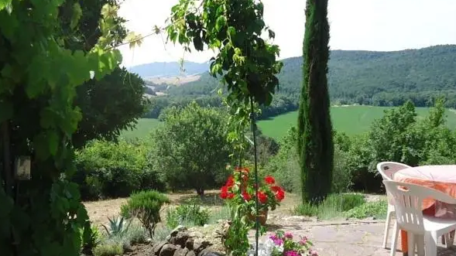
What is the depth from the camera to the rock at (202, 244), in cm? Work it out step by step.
Edges: (193, 244), (212, 244)
True size across the line of sight ~ 17.7 cm
Size in the image = 212 - 193 = 19 px
Focal length ~ 430 px
Depth = focal length * true size / size in the image = 430 * 17.7 / 19 = 400.6 cm
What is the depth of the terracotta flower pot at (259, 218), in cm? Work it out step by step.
Edges: (247, 215), (267, 215)
True size across the line of sight ~ 23.8 cm
Size in the image = 267 - 247 = 20 px
Depth = focal length * true size / size in the image = 430 * 23.8 / 20 = 511.7 cm
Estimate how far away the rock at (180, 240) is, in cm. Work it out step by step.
Edges: (168, 239), (188, 239)
True size across the line of sight ~ 19.5 cm
Size in the image = 188 - 168 = 20 px
Depth = focal length * true size / size in the image = 430 * 19.5 / 20 = 419.2 cm
